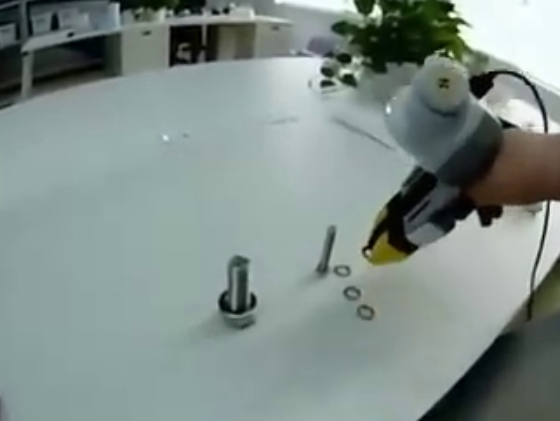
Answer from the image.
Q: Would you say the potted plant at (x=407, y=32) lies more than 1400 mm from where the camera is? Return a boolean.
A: False
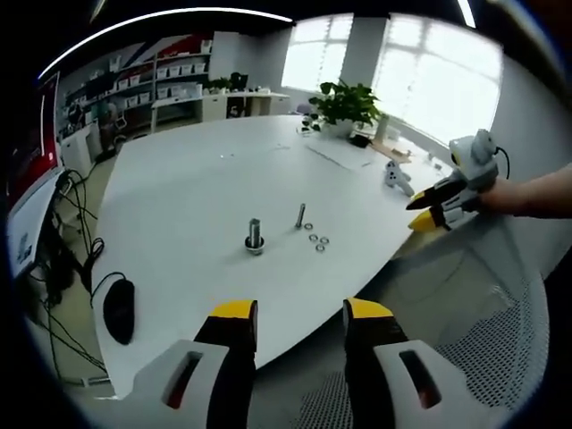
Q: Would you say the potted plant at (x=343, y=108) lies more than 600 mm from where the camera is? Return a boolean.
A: True
